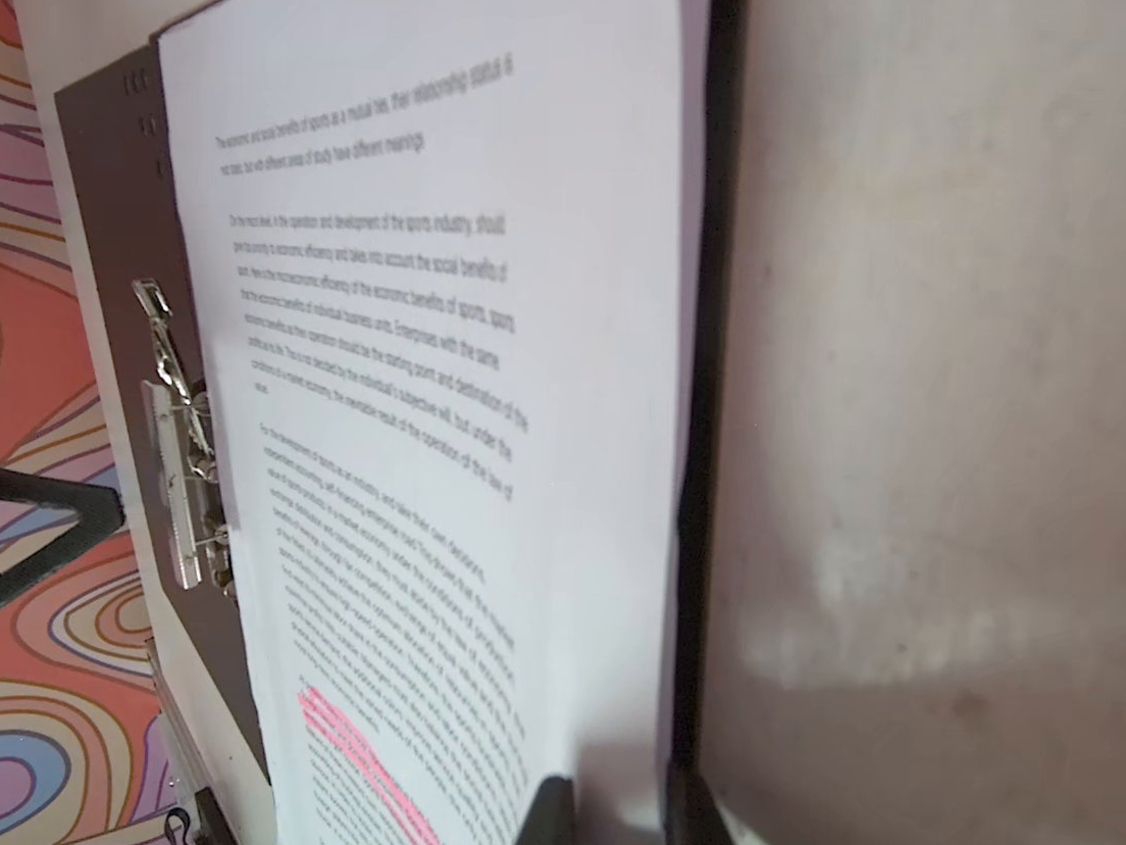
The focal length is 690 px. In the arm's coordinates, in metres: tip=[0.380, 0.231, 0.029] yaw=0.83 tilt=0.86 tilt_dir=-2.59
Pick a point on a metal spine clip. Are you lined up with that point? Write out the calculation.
Metal spine clip: at (174, 399)
Going straight down, the gripper lands at: (649, 780)
Offset right in the picture ≈ -0.208 m
Offset up in the picture ≈ 0.020 m
Picture right, in the arm's axes = (cos(yaw), sin(yaw)) = (cos(0.83), sin(0.83)) = (0.675, 0.738)
Picture up, in the arm's axes = (-sin(yaw), cos(yaw)) = (-0.738, 0.675)
Move = offset right * picture right + offset up * picture up = -0.208 * (0.675, 0.738) + 0.020 * (-0.738, 0.675) = (-0.155, -0.140) m
New position = tip + move = (0.380, 0.231) + (-0.155, -0.140) = (0.225, 0.091) m
Distance to move = sqrt((-0.155)^2 + (-0.140)^2) = 0.209 m
Lined up (within 0.02 m)? 0.209 >= 0.02, so no
